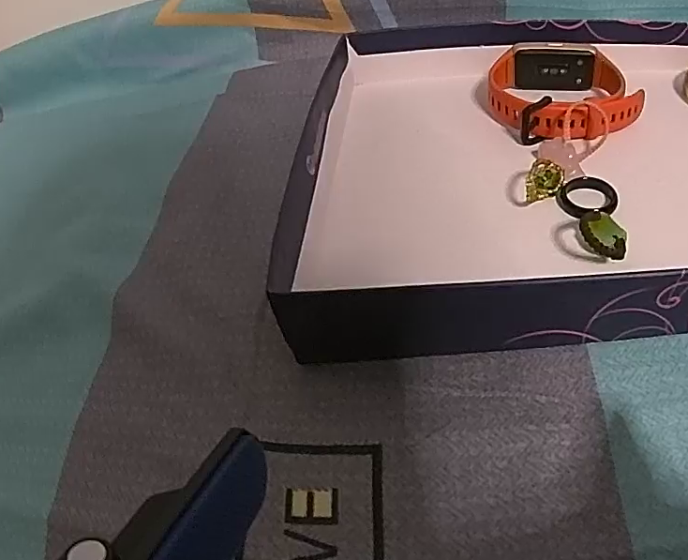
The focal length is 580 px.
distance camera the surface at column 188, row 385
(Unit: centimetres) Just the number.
18.3
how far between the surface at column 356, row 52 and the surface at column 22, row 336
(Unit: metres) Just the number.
0.213
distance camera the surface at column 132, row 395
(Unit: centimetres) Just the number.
18.4
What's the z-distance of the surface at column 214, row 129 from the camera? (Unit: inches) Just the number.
11.5
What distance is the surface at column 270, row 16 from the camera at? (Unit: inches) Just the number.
14.1
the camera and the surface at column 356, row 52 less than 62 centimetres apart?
Yes.
